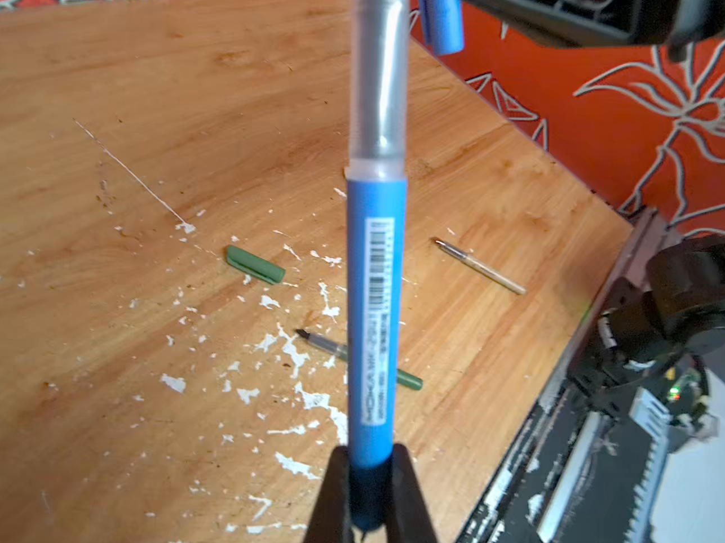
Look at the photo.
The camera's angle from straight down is 36 degrees.
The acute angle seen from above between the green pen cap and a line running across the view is 18 degrees.
